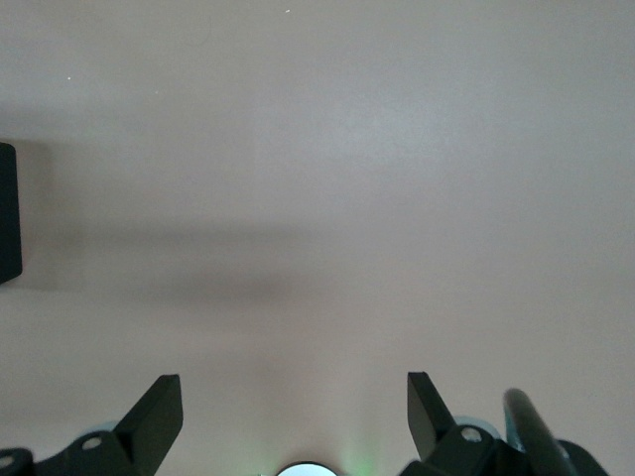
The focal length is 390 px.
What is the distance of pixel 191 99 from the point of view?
60.9 cm

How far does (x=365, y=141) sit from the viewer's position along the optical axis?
619 millimetres

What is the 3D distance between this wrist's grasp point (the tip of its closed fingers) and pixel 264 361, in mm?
557

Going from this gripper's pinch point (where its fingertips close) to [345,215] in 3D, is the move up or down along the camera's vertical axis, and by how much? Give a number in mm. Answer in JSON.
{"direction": "up", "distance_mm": 99}

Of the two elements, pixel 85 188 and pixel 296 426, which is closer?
pixel 85 188

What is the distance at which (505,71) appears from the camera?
59.7cm

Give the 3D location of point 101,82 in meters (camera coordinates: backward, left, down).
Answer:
(-0.605, 0.347, -0.250)

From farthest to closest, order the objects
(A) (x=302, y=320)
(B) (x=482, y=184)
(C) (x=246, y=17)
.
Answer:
1. (A) (x=302, y=320)
2. (B) (x=482, y=184)
3. (C) (x=246, y=17)

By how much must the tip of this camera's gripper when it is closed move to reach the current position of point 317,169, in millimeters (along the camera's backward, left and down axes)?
(-463, -7, -175)

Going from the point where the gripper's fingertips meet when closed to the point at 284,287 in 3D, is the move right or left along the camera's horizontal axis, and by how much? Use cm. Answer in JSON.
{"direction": "left", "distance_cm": 5.1}

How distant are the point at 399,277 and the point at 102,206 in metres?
0.516

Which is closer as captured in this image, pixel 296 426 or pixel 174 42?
pixel 174 42

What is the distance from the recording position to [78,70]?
60.2 centimetres

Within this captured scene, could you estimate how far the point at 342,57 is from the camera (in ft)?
1.953

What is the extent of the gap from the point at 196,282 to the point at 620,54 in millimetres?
772

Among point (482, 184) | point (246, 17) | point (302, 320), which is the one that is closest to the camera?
point (246, 17)

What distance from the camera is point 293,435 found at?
71.7 centimetres

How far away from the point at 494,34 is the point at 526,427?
24.77 inches

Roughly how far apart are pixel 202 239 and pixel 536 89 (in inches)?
23.31

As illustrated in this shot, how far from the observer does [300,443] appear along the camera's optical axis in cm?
72.0

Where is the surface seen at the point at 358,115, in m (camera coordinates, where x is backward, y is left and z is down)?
(-0.612, -0.062, -0.198)

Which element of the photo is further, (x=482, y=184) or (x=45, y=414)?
(x=45, y=414)

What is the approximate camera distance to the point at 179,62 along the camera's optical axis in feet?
1.965

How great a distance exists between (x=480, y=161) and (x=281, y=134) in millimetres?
327

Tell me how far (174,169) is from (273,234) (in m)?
0.195

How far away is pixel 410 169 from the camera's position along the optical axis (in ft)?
2.054

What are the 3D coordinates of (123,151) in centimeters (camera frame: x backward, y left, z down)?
(-62.5, 32.2, -14.5)
